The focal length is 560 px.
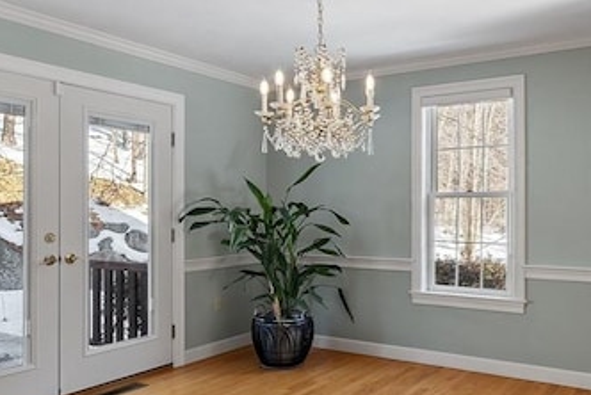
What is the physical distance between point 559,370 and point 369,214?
195 cm

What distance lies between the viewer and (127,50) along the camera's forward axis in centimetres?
434

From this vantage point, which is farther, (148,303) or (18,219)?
(148,303)

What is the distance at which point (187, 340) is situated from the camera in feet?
15.7

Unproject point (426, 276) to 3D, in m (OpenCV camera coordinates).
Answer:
(1.08, 0.65, 4.50)

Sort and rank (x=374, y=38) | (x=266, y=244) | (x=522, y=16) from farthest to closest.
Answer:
(x=266, y=244) > (x=374, y=38) > (x=522, y=16)

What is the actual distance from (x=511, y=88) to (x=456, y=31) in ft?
2.30

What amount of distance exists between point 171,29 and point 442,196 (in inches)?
92.2

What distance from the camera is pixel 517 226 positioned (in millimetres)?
4010

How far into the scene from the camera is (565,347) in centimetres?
376

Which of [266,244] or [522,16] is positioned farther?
[266,244]

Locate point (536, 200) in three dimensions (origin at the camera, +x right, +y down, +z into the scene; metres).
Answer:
(1.78, 0.02, 3.92)

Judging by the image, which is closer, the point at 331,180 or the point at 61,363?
the point at 61,363

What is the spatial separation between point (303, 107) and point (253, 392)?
211 centimetres

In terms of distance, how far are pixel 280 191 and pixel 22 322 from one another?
2.35m

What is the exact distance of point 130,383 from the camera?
4.27 metres

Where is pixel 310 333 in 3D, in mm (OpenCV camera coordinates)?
(142, 1080, 4537)

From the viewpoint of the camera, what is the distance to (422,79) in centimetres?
452

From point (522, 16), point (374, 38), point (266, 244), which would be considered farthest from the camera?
point (266, 244)

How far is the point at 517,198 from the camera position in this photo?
4012mm

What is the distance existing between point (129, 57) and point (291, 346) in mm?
2455

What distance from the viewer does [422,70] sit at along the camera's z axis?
14.8ft

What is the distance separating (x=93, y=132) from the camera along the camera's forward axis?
4.18 metres
